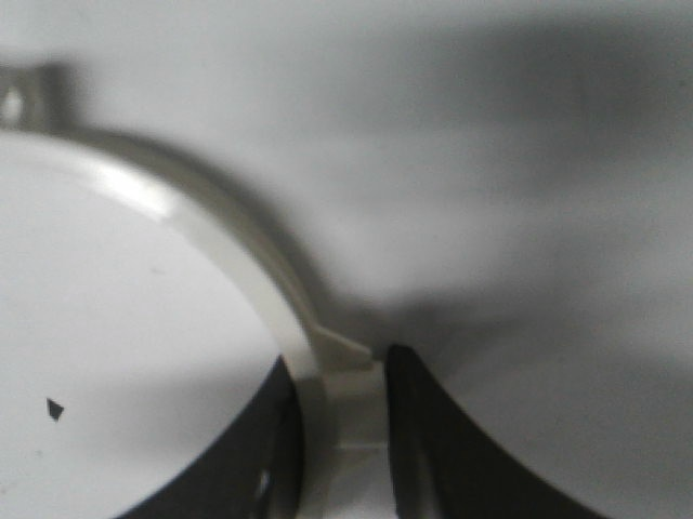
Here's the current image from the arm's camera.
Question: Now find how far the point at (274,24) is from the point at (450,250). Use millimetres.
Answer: 63 millimetres

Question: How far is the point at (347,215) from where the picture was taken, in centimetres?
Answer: 12.2 centimetres

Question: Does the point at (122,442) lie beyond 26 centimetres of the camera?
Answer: No

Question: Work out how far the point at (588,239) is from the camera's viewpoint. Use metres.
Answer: 0.124 metres

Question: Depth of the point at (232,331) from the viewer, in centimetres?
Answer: 12.7 centimetres

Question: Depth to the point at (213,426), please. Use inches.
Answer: 5.2 inches

